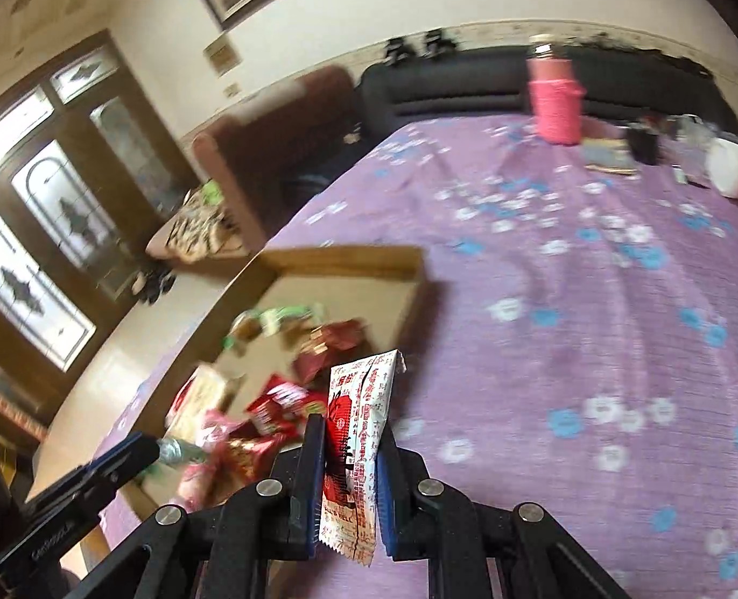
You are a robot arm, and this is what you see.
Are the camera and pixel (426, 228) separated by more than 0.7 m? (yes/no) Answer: No
